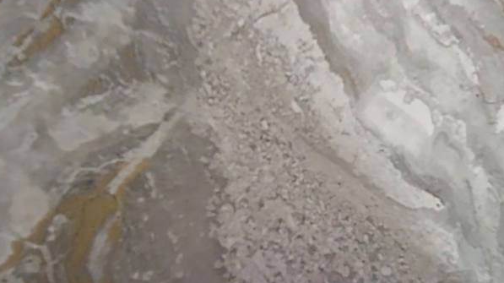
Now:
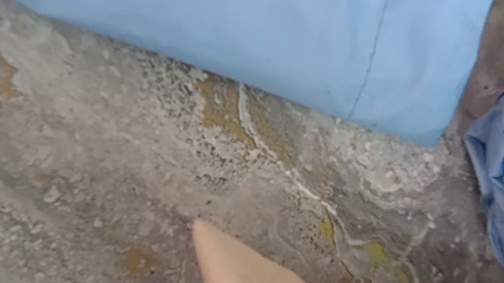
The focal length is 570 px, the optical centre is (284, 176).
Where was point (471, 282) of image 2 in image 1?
out of view
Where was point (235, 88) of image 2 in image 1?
out of view
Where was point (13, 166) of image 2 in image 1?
out of view
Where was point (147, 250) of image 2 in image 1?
out of view
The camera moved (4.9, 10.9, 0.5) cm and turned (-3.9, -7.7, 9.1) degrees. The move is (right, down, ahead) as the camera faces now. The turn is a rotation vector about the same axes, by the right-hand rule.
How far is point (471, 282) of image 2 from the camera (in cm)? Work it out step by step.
In image 1: out of view, so can't triangulate
Depth by eye ≈ 15.6 cm
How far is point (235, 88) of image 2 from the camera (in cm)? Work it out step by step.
In image 1: out of view, so can't triangulate
Depth by eye ≈ 14.0 cm
